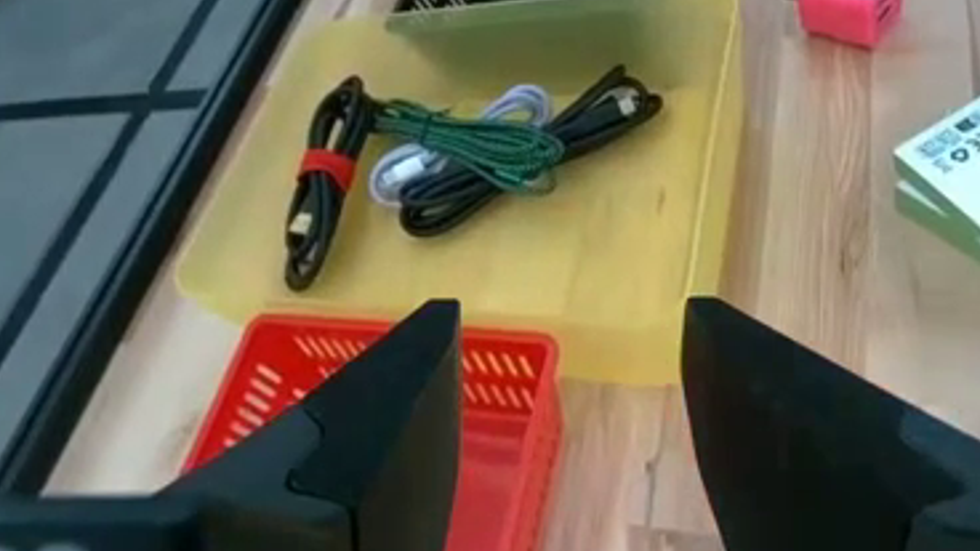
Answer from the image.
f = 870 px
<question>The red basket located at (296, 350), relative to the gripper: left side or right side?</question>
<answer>left</answer>
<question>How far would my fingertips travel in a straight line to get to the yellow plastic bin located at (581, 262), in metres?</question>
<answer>0.305 m</answer>
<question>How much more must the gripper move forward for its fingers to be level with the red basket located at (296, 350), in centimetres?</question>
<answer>24.7 cm</answer>
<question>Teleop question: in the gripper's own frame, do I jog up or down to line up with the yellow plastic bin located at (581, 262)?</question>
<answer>down</answer>
